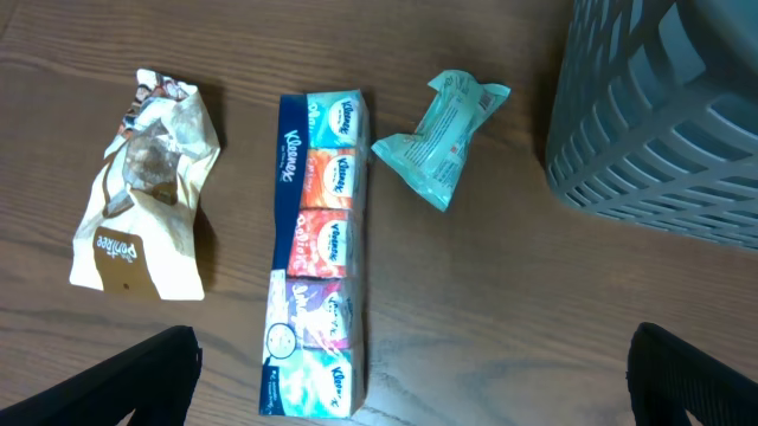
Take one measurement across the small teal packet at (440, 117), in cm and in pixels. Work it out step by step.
Physical size ≈ 11.0 cm
Endpoints: (406, 181), (466, 72)
Size in pixels = √((466 - 406)² + (181 - 72)²) = 124 px
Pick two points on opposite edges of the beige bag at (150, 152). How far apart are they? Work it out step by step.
Physical size ≈ 22.4 cm
Endpoints: (135, 295), (159, 75)
Size in pixels = √((159 - 135)² + (295 - 75)²) = 221 px
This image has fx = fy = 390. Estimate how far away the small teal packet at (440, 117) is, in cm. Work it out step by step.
Distance from the camera = focal length · physical size / size in pixels = 390 · 11.0 / 124 = 34.6 cm
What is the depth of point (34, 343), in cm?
37.6
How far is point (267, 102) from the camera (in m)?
0.399
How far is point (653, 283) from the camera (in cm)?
33.3
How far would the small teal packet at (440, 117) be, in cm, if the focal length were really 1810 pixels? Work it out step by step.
Distance from the camera = focal length · physical size / size in pixels = 1810 · 11.0 / 124 = 160.6 cm
